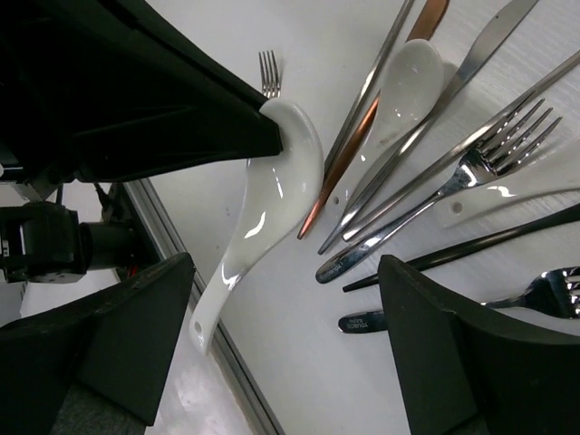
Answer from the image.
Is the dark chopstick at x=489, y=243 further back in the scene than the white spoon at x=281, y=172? yes
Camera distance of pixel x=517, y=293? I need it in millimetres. 199 millimeters or so.
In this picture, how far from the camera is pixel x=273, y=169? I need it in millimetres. Approximately 152 millimeters.
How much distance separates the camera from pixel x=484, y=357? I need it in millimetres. I'd say 63 millimeters.
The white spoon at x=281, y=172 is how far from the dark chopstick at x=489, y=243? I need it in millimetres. I get 137 millimeters.
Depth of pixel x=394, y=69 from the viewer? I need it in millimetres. Somewhere near 234 millimeters.
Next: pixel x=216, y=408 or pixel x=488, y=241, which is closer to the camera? Pixel x=488, y=241, by the look of it.
